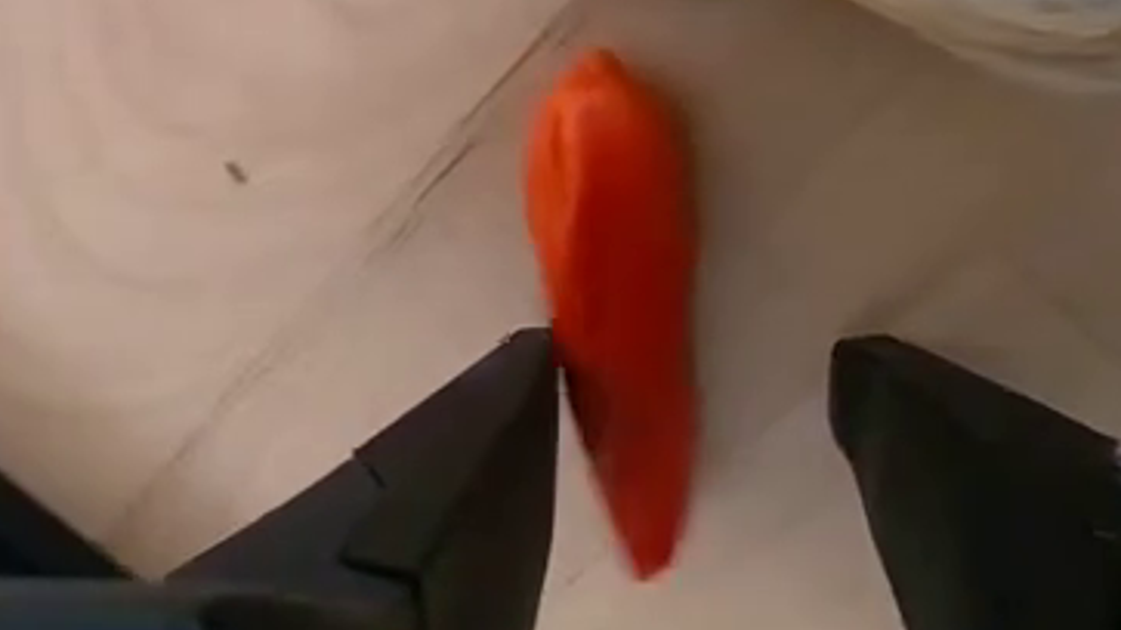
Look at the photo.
The camera sees the red pepper near [622, 294] at a depth of 4.0 inches.
From the image, the width of the red pepper near [622, 294] is estimated at 0.6 inches.
